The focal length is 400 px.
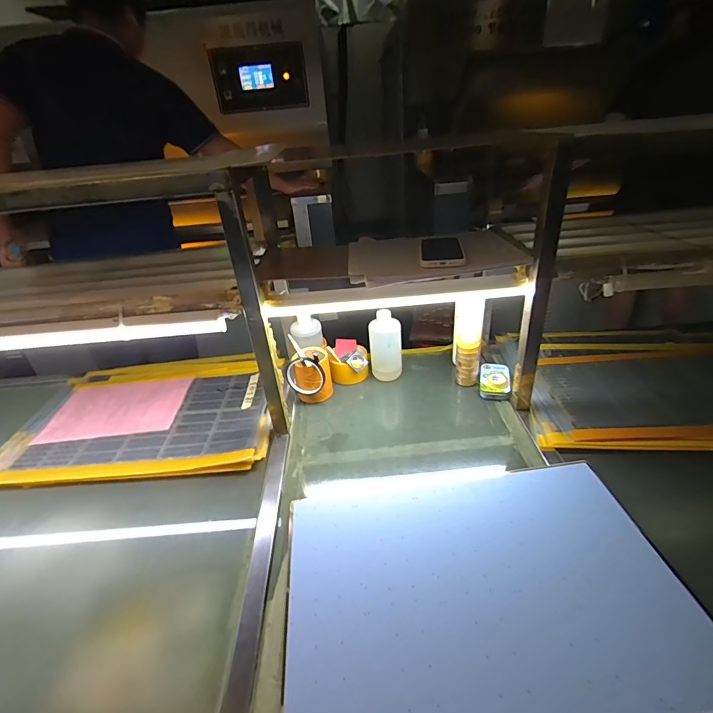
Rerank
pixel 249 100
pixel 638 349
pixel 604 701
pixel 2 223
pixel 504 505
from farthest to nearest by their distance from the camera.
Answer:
1. pixel 249 100
2. pixel 2 223
3. pixel 638 349
4. pixel 504 505
5. pixel 604 701

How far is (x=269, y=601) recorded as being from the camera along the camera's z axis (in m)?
0.55

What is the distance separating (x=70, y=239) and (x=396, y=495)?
1339 millimetres

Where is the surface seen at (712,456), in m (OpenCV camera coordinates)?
(0.642, 0.181, 0.723)

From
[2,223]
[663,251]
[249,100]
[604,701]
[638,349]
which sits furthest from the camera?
[249,100]

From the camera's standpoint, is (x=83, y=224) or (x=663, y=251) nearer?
(x=663, y=251)

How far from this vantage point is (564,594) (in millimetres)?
527

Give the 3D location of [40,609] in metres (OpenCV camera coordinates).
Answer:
(-0.458, 0.368, 0.580)

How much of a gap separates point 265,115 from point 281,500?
192.8cm

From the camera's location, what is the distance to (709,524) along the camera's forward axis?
712mm

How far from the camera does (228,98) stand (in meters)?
1.89

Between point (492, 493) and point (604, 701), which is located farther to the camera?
point (492, 493)

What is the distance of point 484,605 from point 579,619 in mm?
114

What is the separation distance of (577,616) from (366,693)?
27.6 cm

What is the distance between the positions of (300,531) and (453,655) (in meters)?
0.27

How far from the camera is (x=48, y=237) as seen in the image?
1.29 metres

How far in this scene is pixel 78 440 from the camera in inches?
33.14

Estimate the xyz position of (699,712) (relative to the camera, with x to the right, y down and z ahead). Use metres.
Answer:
(0.351, 0.365, 0.409)

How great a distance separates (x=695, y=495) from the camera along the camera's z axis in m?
0.72

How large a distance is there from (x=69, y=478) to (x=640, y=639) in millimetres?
927

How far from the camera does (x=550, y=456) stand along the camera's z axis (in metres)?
0.74

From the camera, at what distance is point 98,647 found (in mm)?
536

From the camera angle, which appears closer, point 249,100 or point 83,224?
point 83,224
